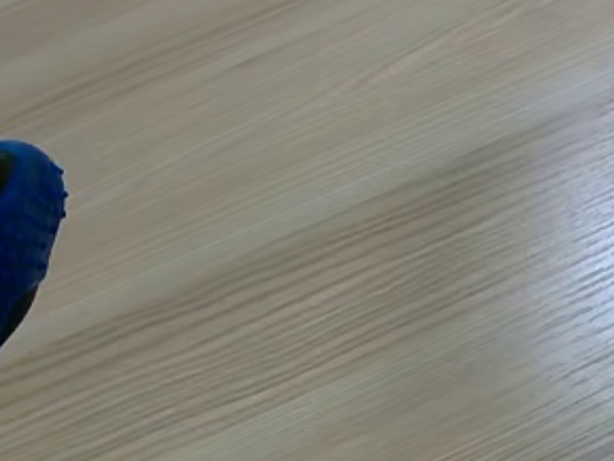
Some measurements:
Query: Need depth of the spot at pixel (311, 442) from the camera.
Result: 343 millimeters or so.
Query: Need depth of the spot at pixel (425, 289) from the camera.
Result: 370 millimeters or so.
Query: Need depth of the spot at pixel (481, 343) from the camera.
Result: 347 millimeters or so.
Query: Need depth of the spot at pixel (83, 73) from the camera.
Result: 535 millimeters or so.
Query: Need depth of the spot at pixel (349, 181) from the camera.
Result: 419 millimeters or so.
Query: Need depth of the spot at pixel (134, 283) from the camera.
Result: 417 millimeters or so.
